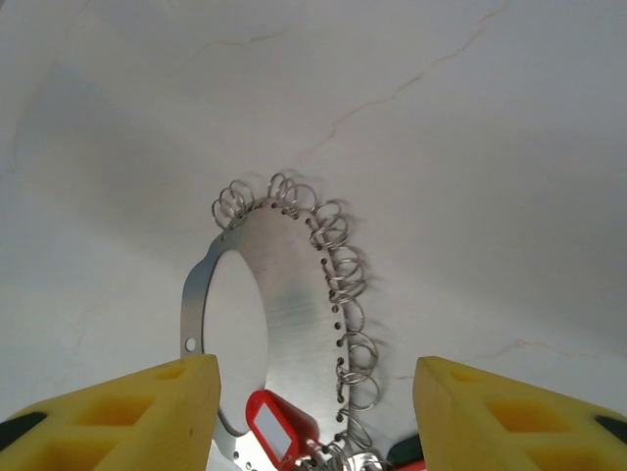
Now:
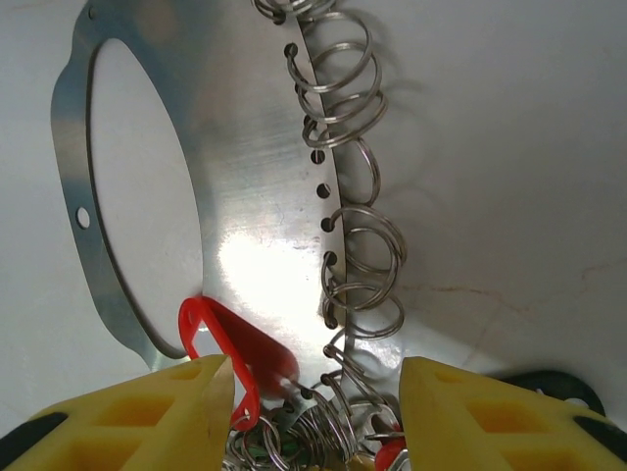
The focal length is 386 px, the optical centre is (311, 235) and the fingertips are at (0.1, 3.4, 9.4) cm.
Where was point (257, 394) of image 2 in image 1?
[298, 444]
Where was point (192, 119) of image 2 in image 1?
[270, 290]
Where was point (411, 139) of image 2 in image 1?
[379, 301]
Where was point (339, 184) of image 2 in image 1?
[345, 322]
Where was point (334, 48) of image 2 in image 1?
[343, 261]
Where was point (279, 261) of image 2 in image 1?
[312, 364]
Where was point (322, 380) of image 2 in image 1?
[335, 438]
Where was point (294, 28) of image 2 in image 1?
[325, 252]
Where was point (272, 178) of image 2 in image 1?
[311, 319]
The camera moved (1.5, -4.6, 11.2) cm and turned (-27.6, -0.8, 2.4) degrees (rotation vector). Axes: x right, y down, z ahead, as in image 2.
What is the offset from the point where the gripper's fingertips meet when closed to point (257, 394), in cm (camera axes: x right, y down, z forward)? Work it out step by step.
Match in image 1: (298, 444)
Lens distortion: small
With the camera's turn undone = (298, 444) rotated by (27.6, 0.8, -2.4) degrees = (309, 241)
Shift in y = 241 - 394 = -153 px
Pixels from centre = 241 - 235 = 6 px
Depth = (focal length * move down - pixels from centre * move ahead) / shift = (386 * (-4.6) - 6 * 11.2) / (-153) = (-1775.6 - 67.2) / (-153) = -1842.8 / (-153) = 12.0 cm
Right of the camera = (x - centre x) * depth / focal length = (257 - 311) * 12.0 / 386 = -1.7 cm
Down from the camera = (y - centre y) * depth / focal length = (394 - 235) * 12.0 / 386 = 4.9 cm
Offset = (right, down, depth) - fingertips = (-1.7, 4.9, 12.0) - (0.1, 3.4, 9.4) = (-1.8, 1.5, 2.6) cm
Between the fingers? no
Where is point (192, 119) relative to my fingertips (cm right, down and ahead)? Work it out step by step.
Match in image 1: (270, 290)
Lens distortion: small
With the camera's turn undone = (270, 290) rotated by (27.6, 0.8, -2.4) degrees = (272, 100)
Shift in x = 272 - 192 = 80 px
Pixels from centre = 272 - 311 = -39 px
Depth = (focal length * move right - pixels from centre * move ahead) / shift = (386 * 1.5 - (-39) * 11.2) / 80 = (579 - (-436.8)) / 80 = 1015.8 / 80 = 12.7 cm
Right of the camera = (x - centre x) * depth / focal length = (192 - 311) * 12.7 / 386 = -3.9 cm
Down from the camera = (y - centre y) * depth / focal length = (119 - 235) * 12.7 / 386 = -3.8 cm
Offset = (right, down, depth) - fingertips = (-3.9, -3.8, 12.7) - (0.1, 3.4, 9.4) = (-4.0, -7.2, 3.3) cm
Between the fingers? no
